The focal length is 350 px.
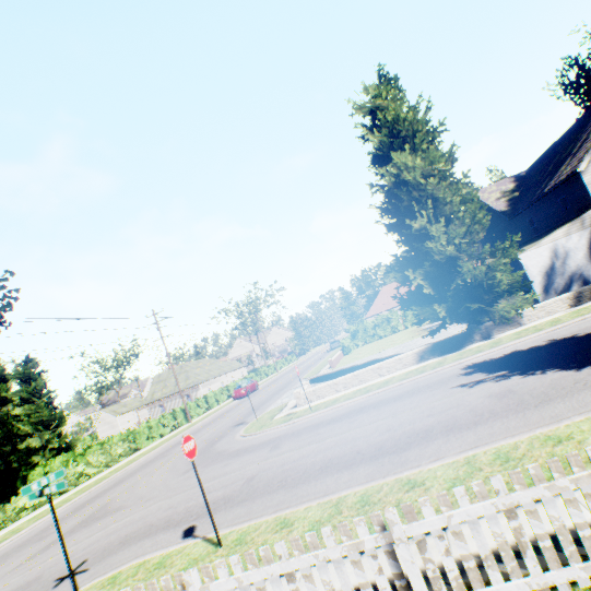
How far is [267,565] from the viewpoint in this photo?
399cm

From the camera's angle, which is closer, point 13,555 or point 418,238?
point 13,555

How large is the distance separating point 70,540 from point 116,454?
16.0m

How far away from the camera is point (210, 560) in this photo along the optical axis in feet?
22.0

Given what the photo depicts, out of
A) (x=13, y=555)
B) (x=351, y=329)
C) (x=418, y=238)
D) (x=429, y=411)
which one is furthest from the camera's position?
(x=351, y=329)

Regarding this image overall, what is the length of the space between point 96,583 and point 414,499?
7.17m

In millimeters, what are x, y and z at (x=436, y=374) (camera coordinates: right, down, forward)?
(6126, 3413, 14776)

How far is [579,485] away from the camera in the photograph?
10.8 ft

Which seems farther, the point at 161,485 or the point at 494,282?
the point at 494,282

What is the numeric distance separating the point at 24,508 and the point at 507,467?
24.8 m

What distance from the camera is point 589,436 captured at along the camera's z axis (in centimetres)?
560

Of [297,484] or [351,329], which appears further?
[351,329]

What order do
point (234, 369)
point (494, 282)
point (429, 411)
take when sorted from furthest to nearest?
point (234, 369) > point (494, 282) > point (429, 411)

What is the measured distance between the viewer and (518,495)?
11.2 feet

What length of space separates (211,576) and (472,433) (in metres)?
6.23

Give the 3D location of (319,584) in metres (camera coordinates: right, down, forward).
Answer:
(0.35, 4.05, 4.82)

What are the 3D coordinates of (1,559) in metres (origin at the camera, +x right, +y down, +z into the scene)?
(-10.67, 9.65, 13.19)

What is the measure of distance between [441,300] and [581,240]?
31.3 feet

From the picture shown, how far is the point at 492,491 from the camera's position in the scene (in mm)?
5258

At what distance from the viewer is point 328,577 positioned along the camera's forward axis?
151 inches

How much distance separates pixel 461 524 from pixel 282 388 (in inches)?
1172

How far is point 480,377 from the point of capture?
461 inches

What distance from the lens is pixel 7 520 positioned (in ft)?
62.2
